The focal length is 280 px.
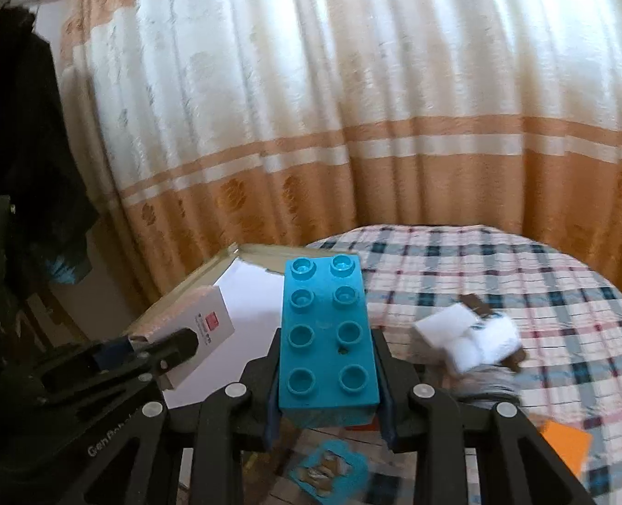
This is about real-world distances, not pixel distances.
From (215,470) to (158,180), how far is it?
0.93 m

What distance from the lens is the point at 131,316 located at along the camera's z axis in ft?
4.03

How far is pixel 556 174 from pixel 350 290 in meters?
0.49

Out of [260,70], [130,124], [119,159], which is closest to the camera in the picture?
[260,70]

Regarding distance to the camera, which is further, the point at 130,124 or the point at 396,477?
the point at 130,124

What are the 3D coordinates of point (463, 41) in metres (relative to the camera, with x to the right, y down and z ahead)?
(0.236, -0.343, 0.307)

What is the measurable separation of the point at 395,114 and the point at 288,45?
0.26m

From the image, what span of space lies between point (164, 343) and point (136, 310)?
1322mm

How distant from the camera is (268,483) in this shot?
0.15 metres

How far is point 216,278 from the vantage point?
0.38 m

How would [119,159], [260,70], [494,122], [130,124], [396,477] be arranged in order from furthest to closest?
[119,159] → [130,124] → [260,70] → [494,122] → [396,477]

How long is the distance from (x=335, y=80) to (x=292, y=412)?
520 millimetres

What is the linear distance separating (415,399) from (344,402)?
2.1cm

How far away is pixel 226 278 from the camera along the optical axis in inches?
15.00

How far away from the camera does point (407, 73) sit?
376 mm

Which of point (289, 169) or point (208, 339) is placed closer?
point (208, 339)

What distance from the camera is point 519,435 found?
4.6cm

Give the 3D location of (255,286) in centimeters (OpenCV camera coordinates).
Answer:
(-7.2, 4.4, 36.4)

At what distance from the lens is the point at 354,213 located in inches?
21.69

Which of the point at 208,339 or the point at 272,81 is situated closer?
the point at 208,339

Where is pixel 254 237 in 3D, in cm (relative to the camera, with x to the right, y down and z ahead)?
(-15.0, -3.9, 73.7)

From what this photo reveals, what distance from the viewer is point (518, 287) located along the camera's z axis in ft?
0.87

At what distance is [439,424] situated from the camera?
58 millimetres
